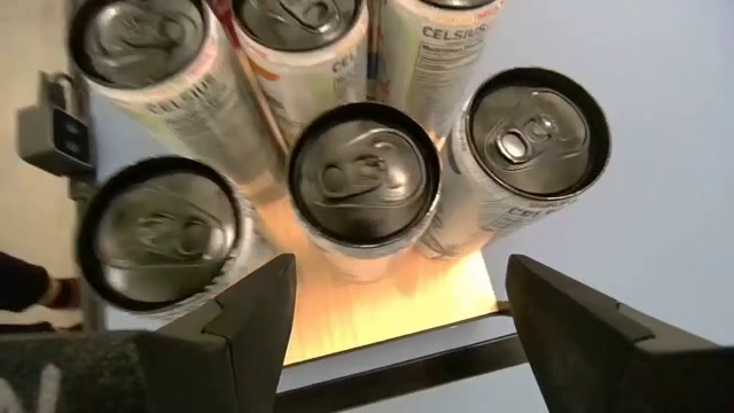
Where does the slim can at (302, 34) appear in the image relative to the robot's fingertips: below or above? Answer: above
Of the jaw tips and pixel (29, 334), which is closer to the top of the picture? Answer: the jaw tips
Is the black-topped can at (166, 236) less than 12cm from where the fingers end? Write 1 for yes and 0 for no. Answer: 1
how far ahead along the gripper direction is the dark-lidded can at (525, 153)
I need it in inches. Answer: 1.4in
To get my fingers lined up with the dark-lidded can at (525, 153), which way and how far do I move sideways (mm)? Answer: right: 45mm
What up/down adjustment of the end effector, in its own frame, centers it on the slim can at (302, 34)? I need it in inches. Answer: up: 2.7in
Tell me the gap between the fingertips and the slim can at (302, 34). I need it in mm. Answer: 102mm
